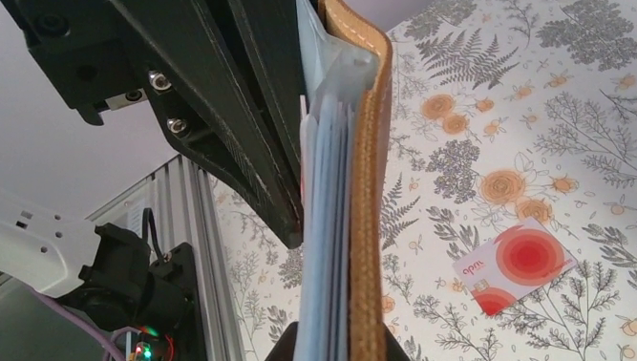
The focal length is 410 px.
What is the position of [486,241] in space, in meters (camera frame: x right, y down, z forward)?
(0.157, 0.057, 0.373)

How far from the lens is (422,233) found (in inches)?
16.17

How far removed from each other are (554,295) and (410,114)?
27.6 centimetres

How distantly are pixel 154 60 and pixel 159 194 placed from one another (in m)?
0.621

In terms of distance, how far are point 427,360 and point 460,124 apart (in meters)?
0.263

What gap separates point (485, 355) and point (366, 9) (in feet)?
1.728

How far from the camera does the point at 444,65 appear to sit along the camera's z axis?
53.8cm

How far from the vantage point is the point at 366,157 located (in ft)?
0.211

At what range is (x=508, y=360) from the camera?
309 mm

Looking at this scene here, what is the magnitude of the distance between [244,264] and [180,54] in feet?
1.410

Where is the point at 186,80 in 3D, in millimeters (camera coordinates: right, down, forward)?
(-32, -25, 104)

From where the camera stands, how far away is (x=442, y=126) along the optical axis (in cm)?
47.9

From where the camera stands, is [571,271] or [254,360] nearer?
[571,271]

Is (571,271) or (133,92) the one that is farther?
(571,271)

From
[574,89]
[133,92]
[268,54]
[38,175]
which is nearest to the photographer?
[268,54]

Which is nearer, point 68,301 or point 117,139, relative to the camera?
point 68,301

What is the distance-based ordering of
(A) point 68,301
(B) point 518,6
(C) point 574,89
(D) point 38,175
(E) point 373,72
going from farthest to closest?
(D) point 38,175
(B) point 518,6
(C) point 574,89
(A) point 68,301
(E) point 373,72

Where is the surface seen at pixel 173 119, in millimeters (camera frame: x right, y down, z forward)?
(-48, -20, 137)

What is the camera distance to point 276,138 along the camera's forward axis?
4.21 inches

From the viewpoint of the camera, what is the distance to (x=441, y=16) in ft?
1.976

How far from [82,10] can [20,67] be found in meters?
0.577

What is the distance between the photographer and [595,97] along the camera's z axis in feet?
1.326

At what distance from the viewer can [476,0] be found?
0.585m
